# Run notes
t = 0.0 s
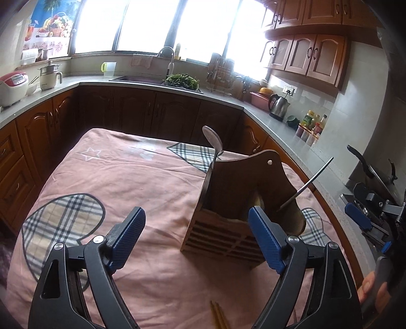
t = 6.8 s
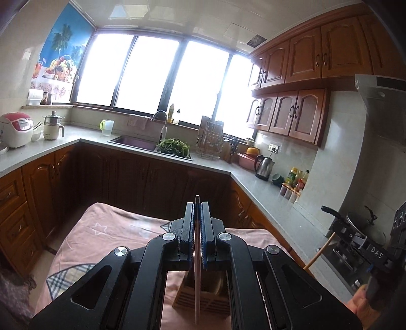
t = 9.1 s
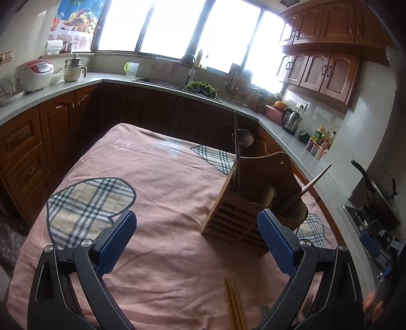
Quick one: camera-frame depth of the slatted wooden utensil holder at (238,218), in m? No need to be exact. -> 0.23 m
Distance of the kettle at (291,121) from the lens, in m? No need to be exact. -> 1.25 m
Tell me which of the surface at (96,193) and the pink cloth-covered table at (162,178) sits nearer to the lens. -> the surface at (96,193)
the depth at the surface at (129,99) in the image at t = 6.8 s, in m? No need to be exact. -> 1.76 m
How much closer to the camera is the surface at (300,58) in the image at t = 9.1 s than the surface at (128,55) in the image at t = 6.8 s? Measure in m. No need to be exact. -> 0.54 m
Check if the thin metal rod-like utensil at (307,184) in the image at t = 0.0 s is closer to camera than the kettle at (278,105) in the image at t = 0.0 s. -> yes
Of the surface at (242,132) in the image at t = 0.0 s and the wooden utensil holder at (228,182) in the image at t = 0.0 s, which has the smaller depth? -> the wooden utensil holder at (228,182) in the image at t = 0.0 s
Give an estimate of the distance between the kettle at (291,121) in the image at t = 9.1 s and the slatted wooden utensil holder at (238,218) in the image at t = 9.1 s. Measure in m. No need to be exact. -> 1.43 m
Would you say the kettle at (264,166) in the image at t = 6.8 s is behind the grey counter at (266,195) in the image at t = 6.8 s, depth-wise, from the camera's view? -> yes
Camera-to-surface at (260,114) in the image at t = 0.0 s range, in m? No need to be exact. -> 1.21 m
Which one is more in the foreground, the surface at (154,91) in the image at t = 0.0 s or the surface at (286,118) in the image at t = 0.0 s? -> the surface at (154,91) in the image at t = 0.0 s
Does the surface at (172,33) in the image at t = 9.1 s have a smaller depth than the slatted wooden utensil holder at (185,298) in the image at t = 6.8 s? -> no
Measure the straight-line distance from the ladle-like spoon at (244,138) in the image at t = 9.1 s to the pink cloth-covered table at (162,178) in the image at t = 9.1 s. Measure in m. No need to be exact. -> 0.22 m
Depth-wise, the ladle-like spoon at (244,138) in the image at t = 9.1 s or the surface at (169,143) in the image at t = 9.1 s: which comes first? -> the ladle-like spoon at (244,138) in the image at t = 9.1 s
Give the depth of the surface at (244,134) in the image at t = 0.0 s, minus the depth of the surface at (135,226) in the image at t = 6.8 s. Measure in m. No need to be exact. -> 0.65 m
